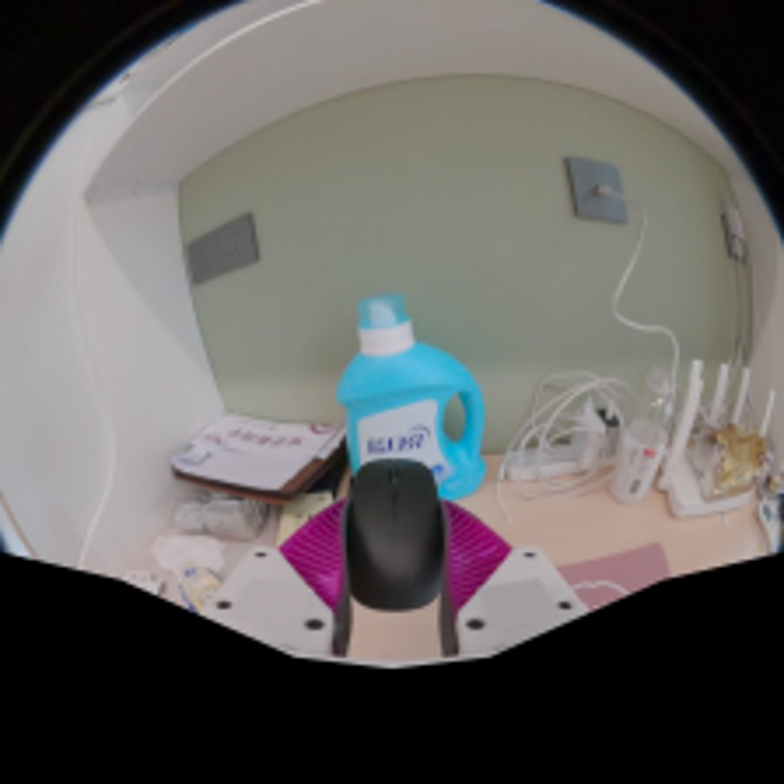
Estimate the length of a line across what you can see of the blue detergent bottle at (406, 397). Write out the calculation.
True span ≈ 16.7 cm
Edges: (341, 400), (481, 394)
Span in the image = √((481 - 341)² + (400 - 394)²) = 140 px
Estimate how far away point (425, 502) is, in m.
0.131
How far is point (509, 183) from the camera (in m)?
0.303
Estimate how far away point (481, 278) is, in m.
0.372
